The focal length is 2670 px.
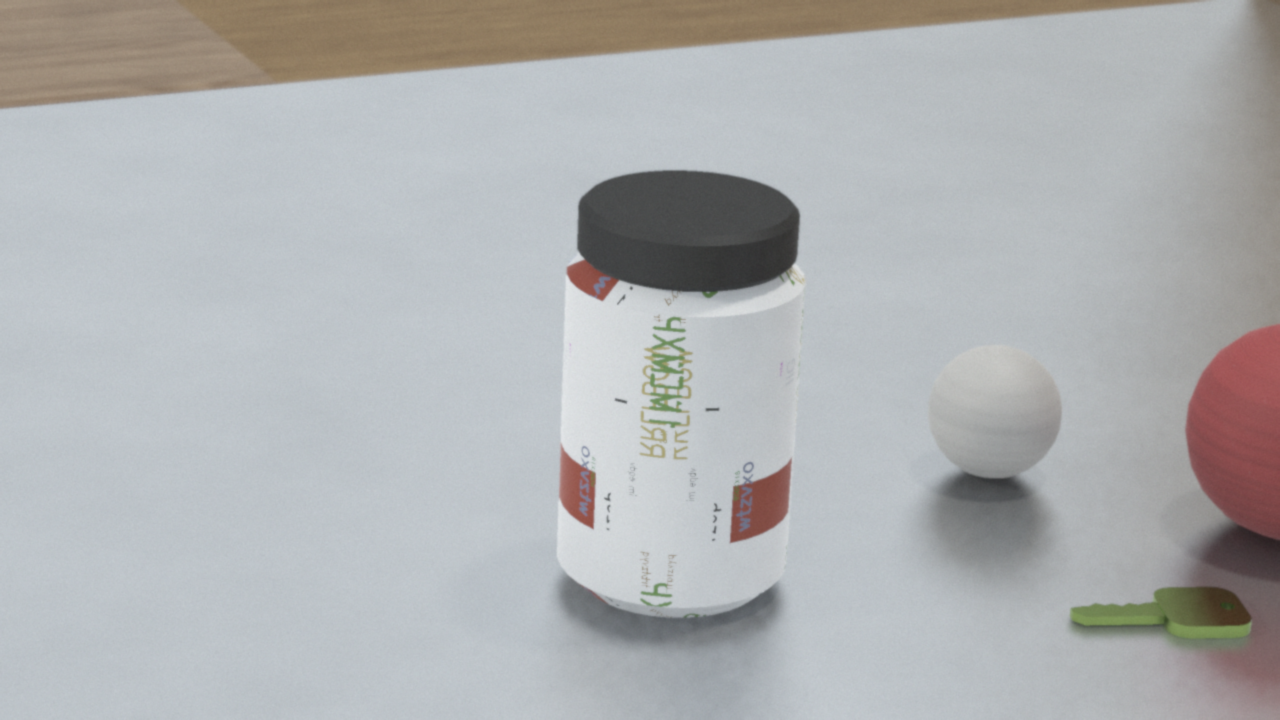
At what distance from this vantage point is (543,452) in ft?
2.648

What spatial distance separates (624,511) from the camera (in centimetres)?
69.5

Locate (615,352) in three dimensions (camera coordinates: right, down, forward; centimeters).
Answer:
(-0.6, -0.2, 68.1)

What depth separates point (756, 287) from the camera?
2.233ft

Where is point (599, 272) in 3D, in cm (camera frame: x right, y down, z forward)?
(-1.0, -2.2, 68.6)

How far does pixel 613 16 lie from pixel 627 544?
3258 mm

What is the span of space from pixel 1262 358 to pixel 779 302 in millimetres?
155

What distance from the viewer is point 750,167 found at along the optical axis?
42.50 inches

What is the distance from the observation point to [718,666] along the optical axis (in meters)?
0.686

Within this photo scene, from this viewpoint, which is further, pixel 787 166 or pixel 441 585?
pixel 787 166

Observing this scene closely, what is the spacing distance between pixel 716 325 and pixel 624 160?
0.415 m

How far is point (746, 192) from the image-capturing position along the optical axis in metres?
0.703

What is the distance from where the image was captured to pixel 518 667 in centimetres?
68.1

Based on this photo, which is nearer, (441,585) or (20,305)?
(441,585)

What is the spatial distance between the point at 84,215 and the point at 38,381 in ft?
0.530

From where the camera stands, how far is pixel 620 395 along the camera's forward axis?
684 millimetres

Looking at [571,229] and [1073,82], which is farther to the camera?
[1073,82]

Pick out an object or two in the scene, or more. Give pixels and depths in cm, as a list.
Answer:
- jar (680, 391): 67.9 cm
